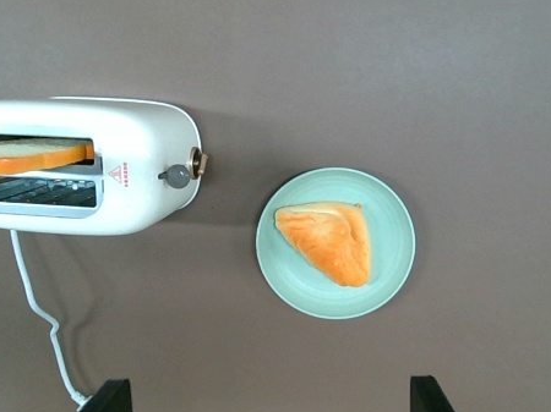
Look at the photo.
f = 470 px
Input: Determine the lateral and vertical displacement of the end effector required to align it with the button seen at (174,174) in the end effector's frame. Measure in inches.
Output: left by 5 inches, then up by 2 inches
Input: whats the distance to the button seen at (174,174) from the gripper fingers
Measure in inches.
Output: 14 inches
